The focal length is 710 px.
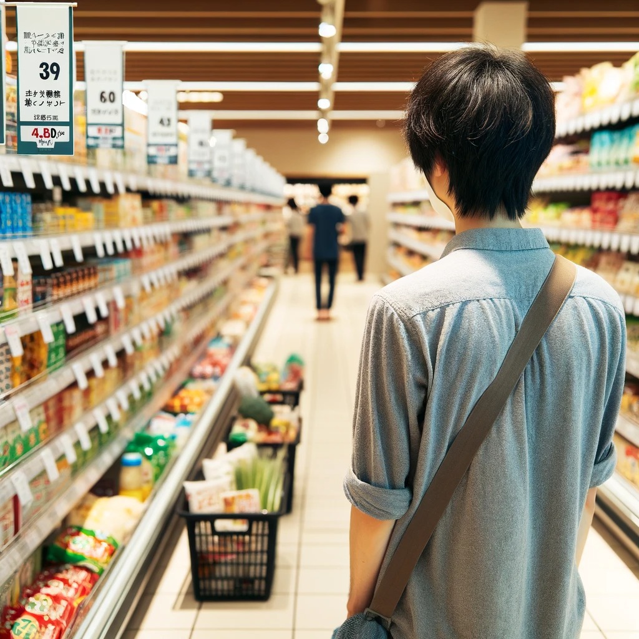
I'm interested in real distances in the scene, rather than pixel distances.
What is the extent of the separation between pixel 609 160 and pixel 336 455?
253cm

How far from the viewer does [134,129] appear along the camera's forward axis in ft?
13.3

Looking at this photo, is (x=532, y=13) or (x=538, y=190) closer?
(x=538, y=190)

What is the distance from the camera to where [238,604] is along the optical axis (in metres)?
3.02

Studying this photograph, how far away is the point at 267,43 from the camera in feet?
26.1

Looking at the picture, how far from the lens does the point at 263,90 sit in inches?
441

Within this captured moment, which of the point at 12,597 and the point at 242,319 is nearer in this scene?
the point at 12,597

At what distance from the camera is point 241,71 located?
945 centimetres

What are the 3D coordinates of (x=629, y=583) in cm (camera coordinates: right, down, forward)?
(140, 119, 321)

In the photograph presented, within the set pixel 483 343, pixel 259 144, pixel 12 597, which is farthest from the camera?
pixel 259 144

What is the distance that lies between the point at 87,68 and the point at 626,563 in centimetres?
330

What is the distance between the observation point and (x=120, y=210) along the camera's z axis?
3602 mm

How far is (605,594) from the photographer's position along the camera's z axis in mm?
3121

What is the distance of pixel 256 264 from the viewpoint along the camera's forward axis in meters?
13.1

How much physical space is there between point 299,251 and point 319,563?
16.4 m

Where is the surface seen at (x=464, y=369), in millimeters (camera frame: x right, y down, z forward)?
(249, 86, 1226)

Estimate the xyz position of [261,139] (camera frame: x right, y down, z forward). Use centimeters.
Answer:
(-142, -443, 1753)

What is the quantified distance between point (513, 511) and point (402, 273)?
12.1 m

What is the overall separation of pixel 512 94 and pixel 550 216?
4077 mm

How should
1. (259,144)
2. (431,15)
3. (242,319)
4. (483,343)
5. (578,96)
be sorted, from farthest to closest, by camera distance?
(259,144) > (242,319) > (431,15) > (578,96) > (483,343)

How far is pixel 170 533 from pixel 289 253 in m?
16.3

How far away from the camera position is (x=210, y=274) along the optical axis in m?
6.88

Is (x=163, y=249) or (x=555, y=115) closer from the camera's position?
(x=555, y=115)
